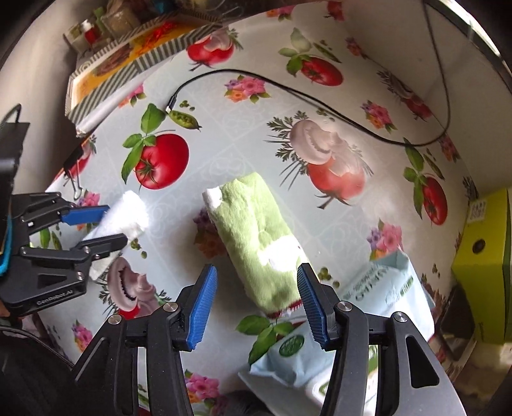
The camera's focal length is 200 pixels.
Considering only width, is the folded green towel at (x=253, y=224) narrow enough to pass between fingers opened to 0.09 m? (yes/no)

Yes.

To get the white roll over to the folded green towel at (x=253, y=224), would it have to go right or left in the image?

right

